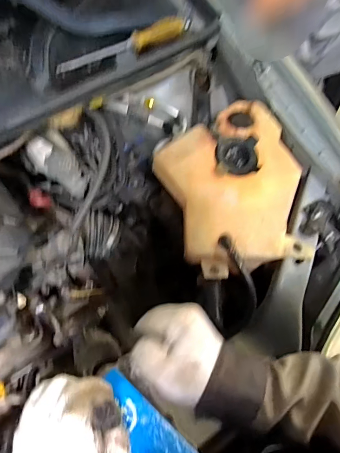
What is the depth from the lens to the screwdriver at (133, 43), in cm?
62.4
